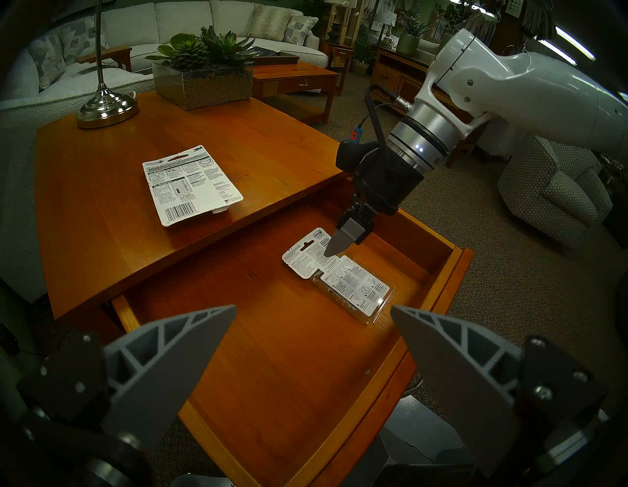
Question: How far from the camera would you say point column 374, row 379 is?
Answer: It's about 232 mm away.

Question: What depth would a depth sensor at the camera report for the white card seen at column 191, row 185?
Answer: That's 302 mm.

Question: point column 287, row 155 or point column 138, row 307 nearer to camera
Answer: Point column 138, row 307 is in front.

Question: Tell me the distance between the white card seen at column 191, row 185 and the side table seen at column 102, row 217.
Answer: Approximately 123 mm.

